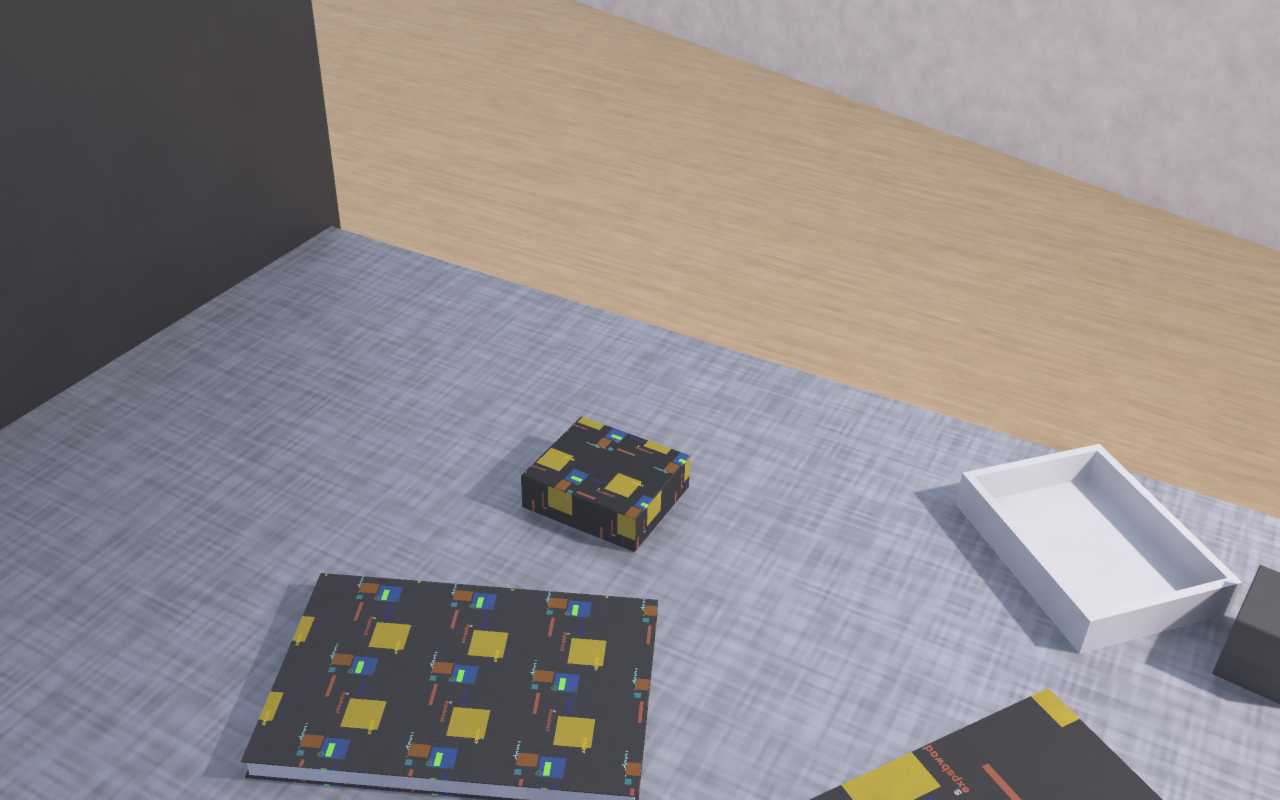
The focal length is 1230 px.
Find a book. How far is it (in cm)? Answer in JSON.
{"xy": [461, 692], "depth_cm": 65.7}
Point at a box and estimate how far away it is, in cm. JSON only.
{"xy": [606, 483], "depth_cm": 77.8}
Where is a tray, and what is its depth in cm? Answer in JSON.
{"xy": [1095, 547], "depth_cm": 77.9}
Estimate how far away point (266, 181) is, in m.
1.01
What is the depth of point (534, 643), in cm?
68.6
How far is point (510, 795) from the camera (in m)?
0.62
